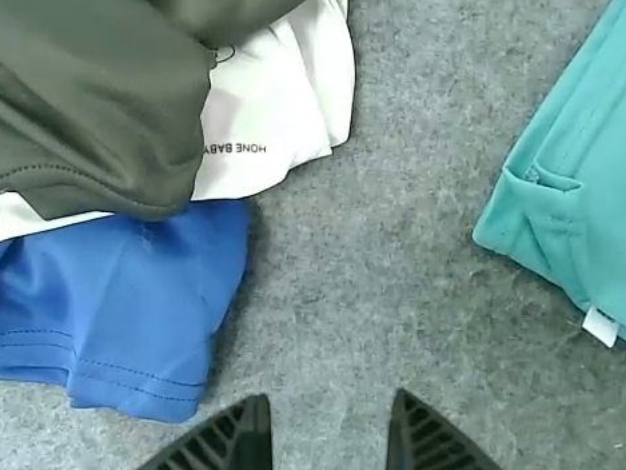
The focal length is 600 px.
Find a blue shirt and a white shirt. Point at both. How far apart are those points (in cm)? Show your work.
Blue shirt: pixel (95, 301), depth ≈ 23.4 cm
White shirt: pixel (282, 102), depth ≈ 24.9 cm
Gap across the image ≈ 10.9 cm
Depth gap = 24.9 - 23.4 = 1.5 cm
Straight-line distance = √(gap across the image² + depth gap²) = √(10.9² + 1.5²) = 11.0 cm
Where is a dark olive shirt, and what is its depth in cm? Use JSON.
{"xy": [55, 87], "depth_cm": 20.0}
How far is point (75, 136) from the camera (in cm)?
20.8
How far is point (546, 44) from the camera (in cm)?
27.7
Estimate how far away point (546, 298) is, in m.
0.265
